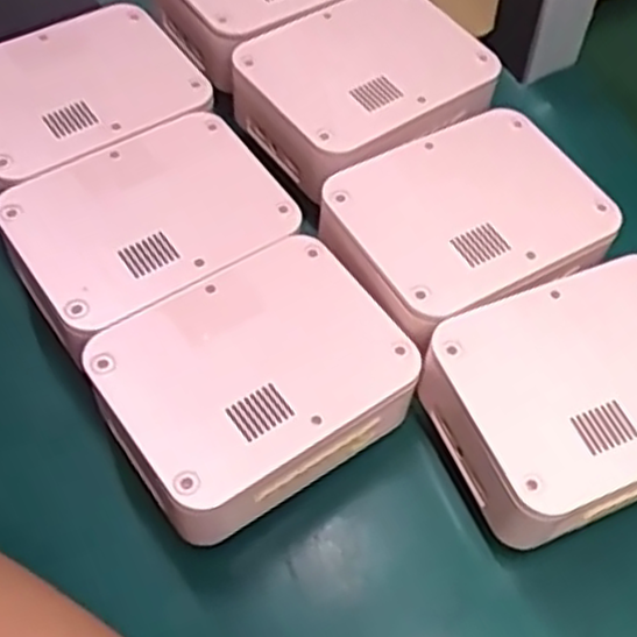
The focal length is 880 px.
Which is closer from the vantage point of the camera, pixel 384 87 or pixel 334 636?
pixel 334 636

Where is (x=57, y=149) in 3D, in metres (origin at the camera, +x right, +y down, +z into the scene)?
(-0.133, -0.086, 0.452)

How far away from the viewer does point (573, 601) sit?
0.41 m

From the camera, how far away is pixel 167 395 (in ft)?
1.23

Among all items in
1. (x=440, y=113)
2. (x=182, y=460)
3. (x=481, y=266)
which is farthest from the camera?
(x=440, y=113)

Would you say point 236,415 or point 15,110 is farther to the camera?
point 15,110

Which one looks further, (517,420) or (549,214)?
(549,214)

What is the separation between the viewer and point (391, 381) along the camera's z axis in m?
0.39

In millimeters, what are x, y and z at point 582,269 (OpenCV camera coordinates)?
(126, -23, 413)

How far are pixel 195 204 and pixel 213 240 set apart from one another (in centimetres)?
2.5

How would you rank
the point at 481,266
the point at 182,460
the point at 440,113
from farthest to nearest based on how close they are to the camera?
the point at 440,113
the point at 481,266
the point at 182,460

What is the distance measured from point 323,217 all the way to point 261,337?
0.254 feet

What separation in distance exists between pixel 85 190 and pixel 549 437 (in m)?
0.25

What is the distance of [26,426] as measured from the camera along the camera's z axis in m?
0.51

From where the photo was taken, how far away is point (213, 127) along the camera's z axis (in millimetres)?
471

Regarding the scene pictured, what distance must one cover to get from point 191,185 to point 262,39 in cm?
10.5

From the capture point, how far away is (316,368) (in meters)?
0.39

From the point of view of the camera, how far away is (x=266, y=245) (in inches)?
16.80

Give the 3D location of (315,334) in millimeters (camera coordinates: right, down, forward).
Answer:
(-2, 7, 402)

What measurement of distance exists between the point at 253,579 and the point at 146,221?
18.1 centimetres

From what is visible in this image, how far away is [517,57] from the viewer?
1.720 feet

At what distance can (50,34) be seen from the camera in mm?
511

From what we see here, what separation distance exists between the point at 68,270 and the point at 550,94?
1.021 ft
